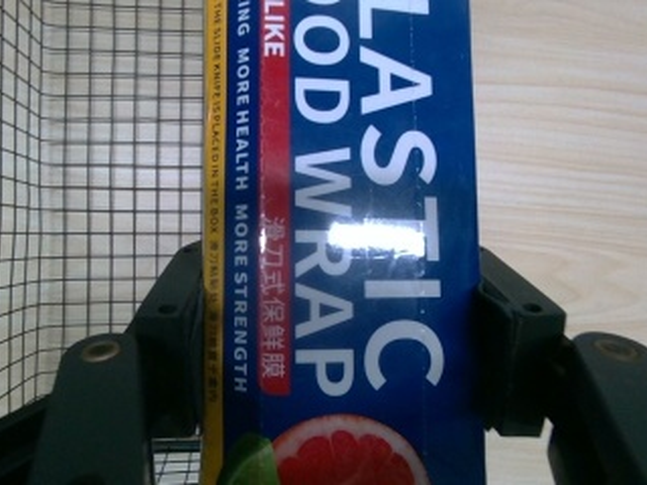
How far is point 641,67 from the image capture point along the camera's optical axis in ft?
0.988

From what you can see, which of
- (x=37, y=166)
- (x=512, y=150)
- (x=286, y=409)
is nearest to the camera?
(x=286, y=409)

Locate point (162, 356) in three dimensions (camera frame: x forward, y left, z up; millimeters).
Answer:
(66, 25, -18)

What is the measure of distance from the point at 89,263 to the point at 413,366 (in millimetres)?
222

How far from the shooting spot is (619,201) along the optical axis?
0.298 metres

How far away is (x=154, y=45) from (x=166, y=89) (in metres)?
0.027

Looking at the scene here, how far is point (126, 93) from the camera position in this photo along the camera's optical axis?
24.3 cm

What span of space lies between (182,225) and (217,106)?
0.186 m

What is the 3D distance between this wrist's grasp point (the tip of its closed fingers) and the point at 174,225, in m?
0.161

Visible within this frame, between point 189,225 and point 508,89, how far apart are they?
214 millimetres

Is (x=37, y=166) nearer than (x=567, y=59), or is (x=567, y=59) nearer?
(x=37, y=166)

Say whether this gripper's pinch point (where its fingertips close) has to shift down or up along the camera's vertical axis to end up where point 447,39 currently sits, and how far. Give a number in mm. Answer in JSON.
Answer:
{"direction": "up", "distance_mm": 45}

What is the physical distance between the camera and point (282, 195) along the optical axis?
74mm

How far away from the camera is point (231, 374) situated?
0.071 meters

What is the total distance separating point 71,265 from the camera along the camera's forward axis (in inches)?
9.34

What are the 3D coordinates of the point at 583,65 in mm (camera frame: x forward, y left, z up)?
(293, -164, 113)

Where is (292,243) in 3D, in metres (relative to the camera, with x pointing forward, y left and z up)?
(0.073, 0.005, 0.000)

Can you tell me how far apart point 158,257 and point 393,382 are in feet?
0.670

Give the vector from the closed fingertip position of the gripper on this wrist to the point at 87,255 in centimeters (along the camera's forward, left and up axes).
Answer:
(12.5, 13.4, 0.0)

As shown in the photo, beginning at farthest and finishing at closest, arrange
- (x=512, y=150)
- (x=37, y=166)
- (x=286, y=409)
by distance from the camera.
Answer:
(x=512, y=150) > (x=37, y=166) > (x=286, y=409)

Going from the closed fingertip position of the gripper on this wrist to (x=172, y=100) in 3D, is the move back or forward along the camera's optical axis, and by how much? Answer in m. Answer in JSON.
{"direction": "forward", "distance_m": 0.134}

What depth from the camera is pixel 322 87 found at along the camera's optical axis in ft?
0.255

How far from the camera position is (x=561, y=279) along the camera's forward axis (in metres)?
0.291

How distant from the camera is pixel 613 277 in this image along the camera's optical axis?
29.8 centimetres

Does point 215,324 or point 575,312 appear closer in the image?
point 215,324

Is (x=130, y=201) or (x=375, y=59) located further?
(x=130, y=201)

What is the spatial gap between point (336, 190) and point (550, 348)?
0.043 metres
